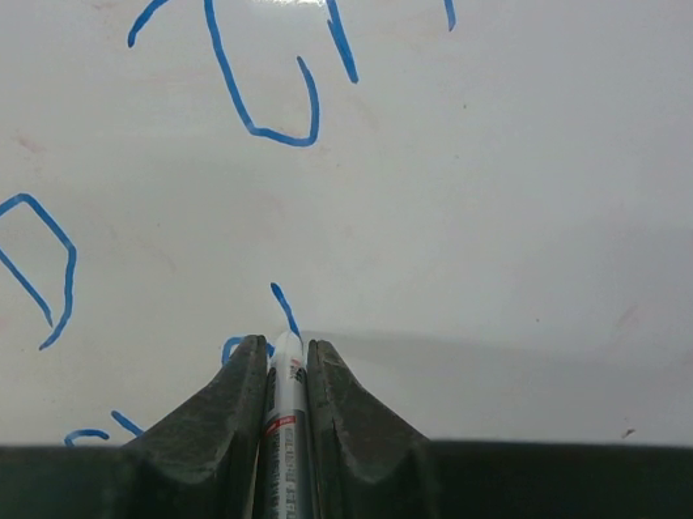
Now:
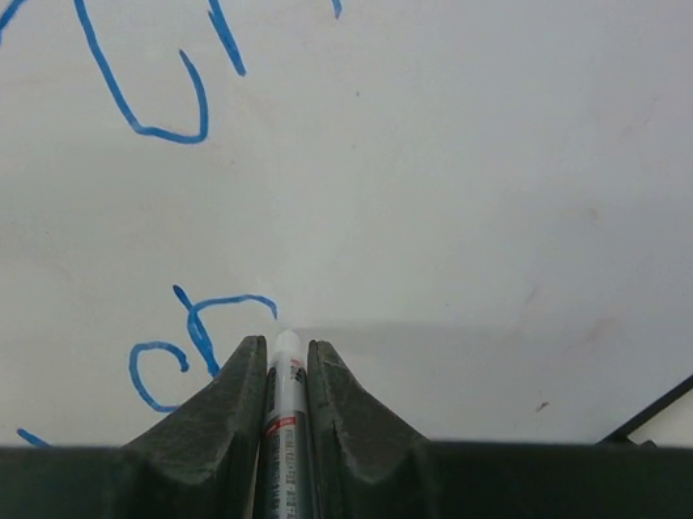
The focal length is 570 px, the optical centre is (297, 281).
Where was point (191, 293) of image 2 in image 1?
[287, 291]
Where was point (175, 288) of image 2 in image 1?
[273, 285]
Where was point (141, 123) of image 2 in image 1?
[256, 124]
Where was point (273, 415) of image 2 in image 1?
on the gripper
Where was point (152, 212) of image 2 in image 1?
[257, 210]
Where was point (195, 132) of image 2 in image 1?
[305, 135]
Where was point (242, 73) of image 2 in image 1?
[355, 81]
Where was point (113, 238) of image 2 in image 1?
[218, 233]
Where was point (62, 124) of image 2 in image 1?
[182, 122]
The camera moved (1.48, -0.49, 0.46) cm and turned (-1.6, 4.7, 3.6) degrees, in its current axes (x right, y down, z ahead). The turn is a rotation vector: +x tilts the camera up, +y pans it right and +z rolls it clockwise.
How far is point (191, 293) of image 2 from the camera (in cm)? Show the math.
Same point in image 1: (287, 291)
Lens distortion: small
With the camera's turn undone = (287, 291) rotated by (1.6, -4.7, -3.6) degrees = (240, 277)
Disparity in x = 240 − 191 = 49 px
Pixels from centre = 240 − 297 = -57 px
Depth = (focal length × move right − pixels from centre × move ahead) / disparity = (570 × 1.48 − (-57) × 0.46) / 49 = (843.6 − (-26.22)) / 49 = 869.82 / 49 = 17.8 cm
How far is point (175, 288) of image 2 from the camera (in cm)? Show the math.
Same point in image 1: (273, 285)
Lens distortion: small
With the camera's turn undone = (273, 285) rotated by (1.6, -4.7, -3.6) degrees = (226, 272)
Disparity in x = 226 − 175 = 51 px
Pixels from centre = 226 − 297 = -71 px
Depth = (focal length × move right − pixels from centre × move ahead) / disparity = (570 × 1.48 − (-71) × 0.46) / 51 = (843.6 − (-32.66)) / 51 = 876.26 / 51 = 17.2 cm
